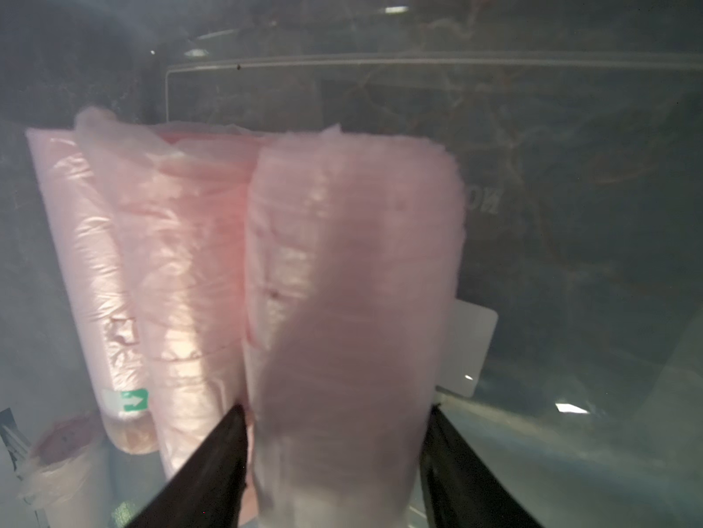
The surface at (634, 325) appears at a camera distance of 7.9 cm.
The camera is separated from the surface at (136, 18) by 11.0 cm.
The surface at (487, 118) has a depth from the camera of 7.7 cm.
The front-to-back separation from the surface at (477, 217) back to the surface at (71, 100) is 5.4 cm.
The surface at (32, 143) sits 8.1 cm from the camera.
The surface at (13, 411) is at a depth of 36.3 cm.
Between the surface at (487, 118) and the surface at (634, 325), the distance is 6.0 cm.
